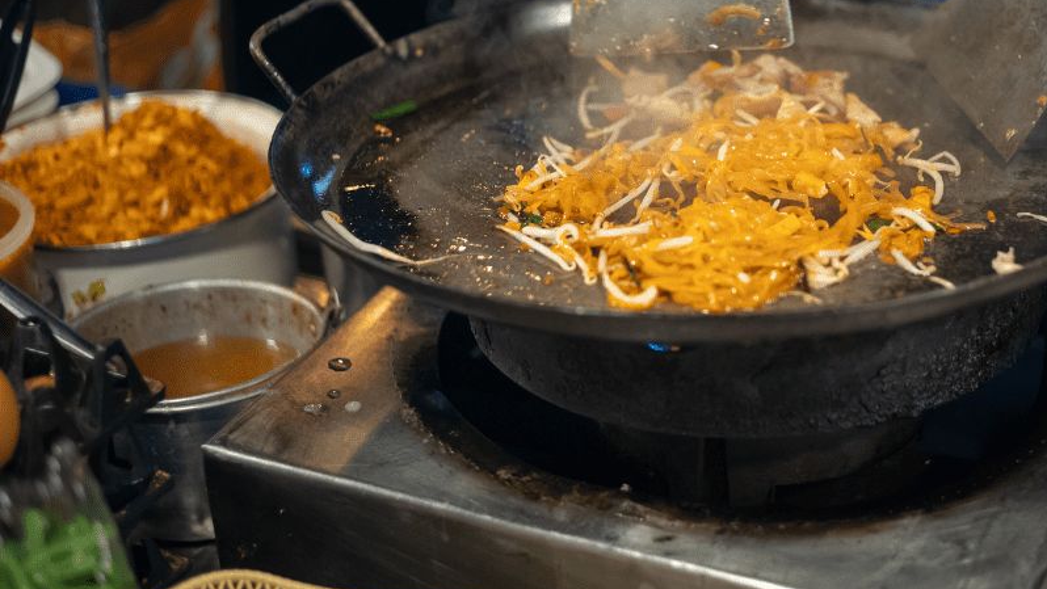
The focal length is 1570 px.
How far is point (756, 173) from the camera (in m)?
0.900
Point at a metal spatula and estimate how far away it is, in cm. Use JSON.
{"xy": [1021, 22], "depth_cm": 96.2}
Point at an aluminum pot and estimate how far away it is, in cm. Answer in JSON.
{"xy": [205, 411], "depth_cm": 86.0}
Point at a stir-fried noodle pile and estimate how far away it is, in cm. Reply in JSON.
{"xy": [728, 188], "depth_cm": 89.7}
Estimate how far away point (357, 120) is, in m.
0.990
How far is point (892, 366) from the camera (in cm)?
80.7
